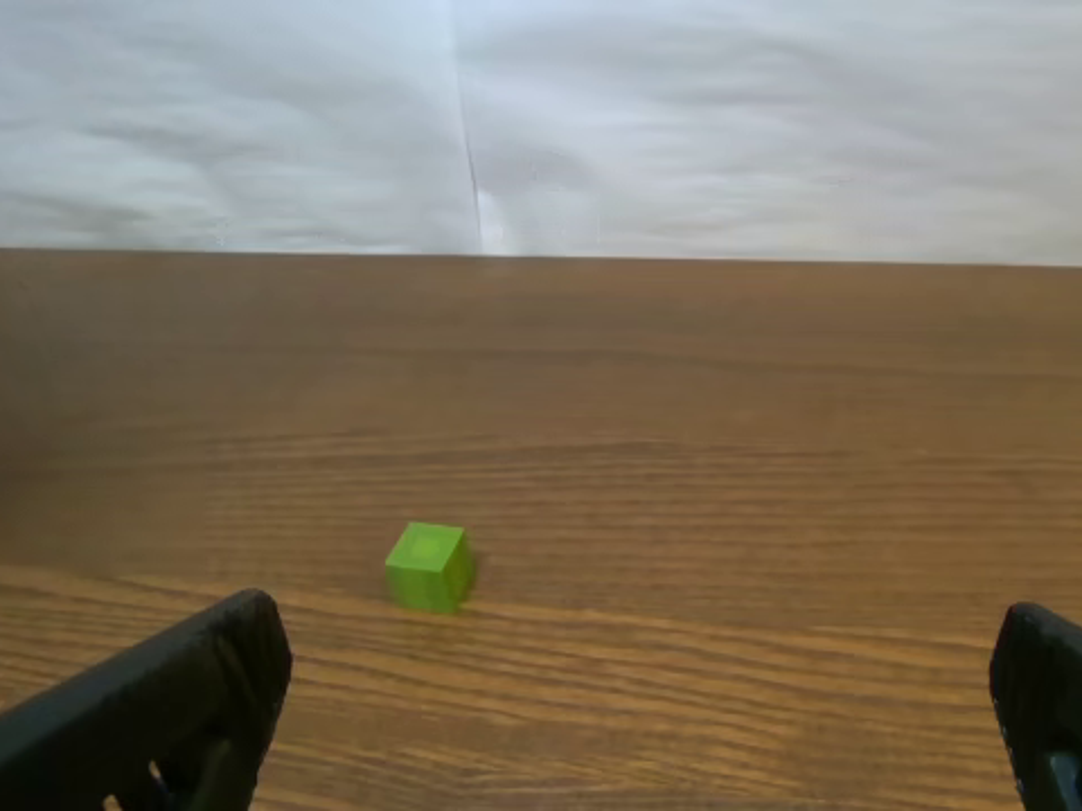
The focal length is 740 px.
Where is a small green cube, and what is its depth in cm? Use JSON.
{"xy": [429, 562], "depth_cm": 31.5}
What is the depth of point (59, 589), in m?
0.339
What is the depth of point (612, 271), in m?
0.619
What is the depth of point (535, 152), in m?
0.601
